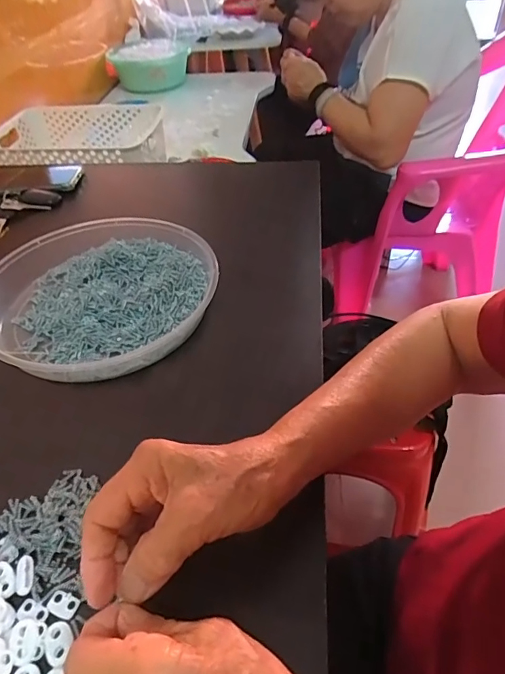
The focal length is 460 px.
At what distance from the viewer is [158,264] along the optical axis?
1.653 feet

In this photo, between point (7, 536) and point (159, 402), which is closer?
point (7, 536)

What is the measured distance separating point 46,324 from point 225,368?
188 mm

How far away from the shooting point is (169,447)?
0.250 m

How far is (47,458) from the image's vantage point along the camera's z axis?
14.20 inches

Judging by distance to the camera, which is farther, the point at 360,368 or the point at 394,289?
the point at 394,289

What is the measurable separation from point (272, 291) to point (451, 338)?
7.22 inches

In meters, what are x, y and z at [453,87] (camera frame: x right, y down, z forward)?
(0.422, -0.524, 0.968)

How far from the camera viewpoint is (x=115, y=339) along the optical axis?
1.436ft

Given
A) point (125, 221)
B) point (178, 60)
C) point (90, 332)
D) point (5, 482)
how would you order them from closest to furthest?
point (5, 482) → point (90, 332) → point (125, 221) → point (178, 60)

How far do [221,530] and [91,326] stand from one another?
0.279 metres

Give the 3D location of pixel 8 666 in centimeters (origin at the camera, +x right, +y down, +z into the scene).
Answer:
(-13.3, 18.0, 25.2)

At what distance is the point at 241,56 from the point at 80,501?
174.8 cm

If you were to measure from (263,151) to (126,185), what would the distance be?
3.095 feet

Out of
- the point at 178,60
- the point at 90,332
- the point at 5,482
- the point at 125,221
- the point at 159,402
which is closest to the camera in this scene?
the point at 5,482

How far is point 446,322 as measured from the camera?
0.347m

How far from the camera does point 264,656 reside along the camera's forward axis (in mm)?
203

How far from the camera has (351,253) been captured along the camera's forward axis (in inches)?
46.65

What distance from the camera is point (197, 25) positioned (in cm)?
160.6

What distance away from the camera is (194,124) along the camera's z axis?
1128 millimetres

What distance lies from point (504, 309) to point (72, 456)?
1.078ft

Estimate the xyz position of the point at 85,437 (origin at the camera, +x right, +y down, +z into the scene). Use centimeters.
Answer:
(-13.6, 8.2, 37.6)
